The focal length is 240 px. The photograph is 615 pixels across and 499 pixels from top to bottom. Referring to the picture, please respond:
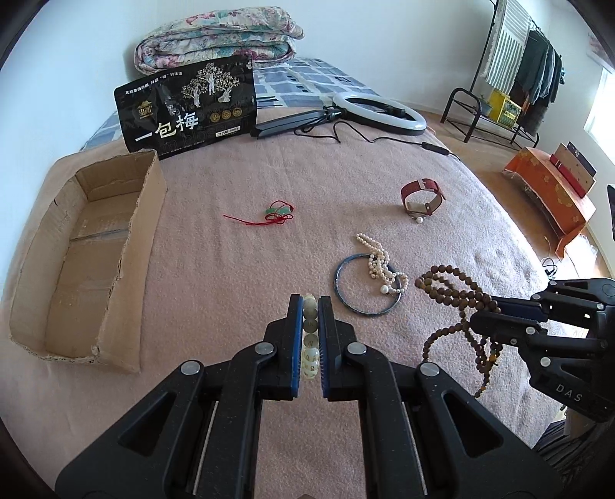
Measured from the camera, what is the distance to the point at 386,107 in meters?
0.570

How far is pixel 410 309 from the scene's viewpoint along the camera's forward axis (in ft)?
0.709

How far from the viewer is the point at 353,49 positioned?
121.8 centimetres

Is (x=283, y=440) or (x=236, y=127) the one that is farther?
(x=236, y=127)

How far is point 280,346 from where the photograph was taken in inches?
3.21

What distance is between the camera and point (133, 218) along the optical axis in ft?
0.554

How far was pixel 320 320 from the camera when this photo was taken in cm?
9.9

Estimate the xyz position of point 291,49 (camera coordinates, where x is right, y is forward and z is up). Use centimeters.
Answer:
(-7.8, 80.0, 86.2)

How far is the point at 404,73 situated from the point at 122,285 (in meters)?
2.062

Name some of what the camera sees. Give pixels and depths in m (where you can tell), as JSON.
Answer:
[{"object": "pink blanket", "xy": [238, 261], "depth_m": 0.230}, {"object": "blue bangle", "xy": [342, 292]}]

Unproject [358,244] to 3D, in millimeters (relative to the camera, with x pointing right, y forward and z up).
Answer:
(55, 260, -2)

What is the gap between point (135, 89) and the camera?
0.228m

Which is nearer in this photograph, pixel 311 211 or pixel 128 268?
pixel 128 268

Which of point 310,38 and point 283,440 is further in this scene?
point 310,38

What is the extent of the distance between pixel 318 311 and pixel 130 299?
6.32 inches

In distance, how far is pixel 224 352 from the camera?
0.570ft

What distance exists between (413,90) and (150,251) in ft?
6.871

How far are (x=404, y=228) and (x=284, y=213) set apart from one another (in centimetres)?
15.1
